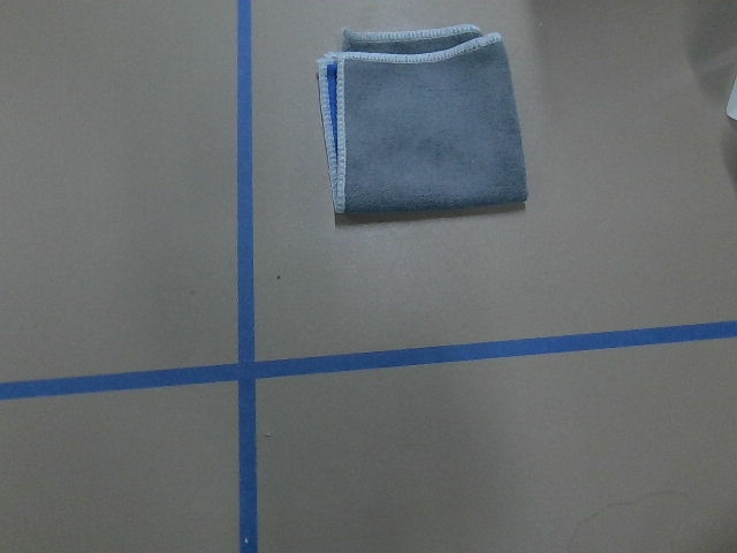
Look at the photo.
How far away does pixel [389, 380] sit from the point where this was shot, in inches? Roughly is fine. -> Roughly 12 inches from the viewpoint.
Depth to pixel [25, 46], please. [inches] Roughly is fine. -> It's 15 inches away.
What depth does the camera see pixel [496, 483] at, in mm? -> The camera is 302 millimetres from pixel [496, 483].
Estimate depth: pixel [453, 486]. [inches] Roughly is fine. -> Roughly 12 inches.
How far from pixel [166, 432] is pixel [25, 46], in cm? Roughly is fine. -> About 30 centimetres apart.
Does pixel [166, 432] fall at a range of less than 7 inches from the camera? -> No
